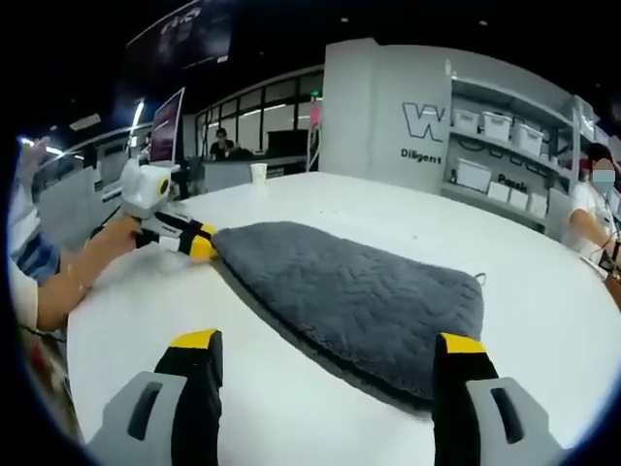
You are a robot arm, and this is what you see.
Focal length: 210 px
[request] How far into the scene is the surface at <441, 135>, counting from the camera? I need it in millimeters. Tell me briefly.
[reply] The surface at <441, 135> sits 1939 millimeters from the camera.
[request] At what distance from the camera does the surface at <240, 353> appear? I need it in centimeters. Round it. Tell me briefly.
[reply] The distance from the camera to the surface at <240, 353> is 16 centimeters.
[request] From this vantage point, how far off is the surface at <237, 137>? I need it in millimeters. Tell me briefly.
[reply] From the viewpoint of this photo, the surface at <237, 137> is 4257 millimeters away.
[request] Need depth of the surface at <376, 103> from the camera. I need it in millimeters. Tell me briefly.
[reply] Looking through the camera, the surface at <376, 103> is about 2167 millimeters away.
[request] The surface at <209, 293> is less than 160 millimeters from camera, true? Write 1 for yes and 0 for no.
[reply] 0
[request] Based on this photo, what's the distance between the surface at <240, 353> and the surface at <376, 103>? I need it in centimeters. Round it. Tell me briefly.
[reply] The estimated distance from the surface at <376, 103> to the surface at <240, 353> is 288 centimeters.
